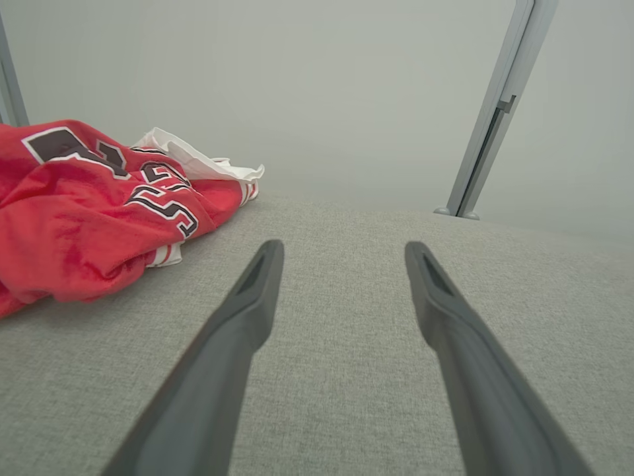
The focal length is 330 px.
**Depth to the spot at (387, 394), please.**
About 0.197 meters

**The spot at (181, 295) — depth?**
About 0.254 meters

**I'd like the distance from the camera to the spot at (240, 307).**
About 0.079 meters

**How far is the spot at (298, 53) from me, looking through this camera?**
About 0.602 meters

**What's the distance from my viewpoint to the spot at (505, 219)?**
About 0.706 meters

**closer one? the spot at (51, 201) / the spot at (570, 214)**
The spot at (51, 201)

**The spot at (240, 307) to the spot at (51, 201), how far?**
About 0.205 meters

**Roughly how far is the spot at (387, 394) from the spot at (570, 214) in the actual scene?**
About 0.732 meters

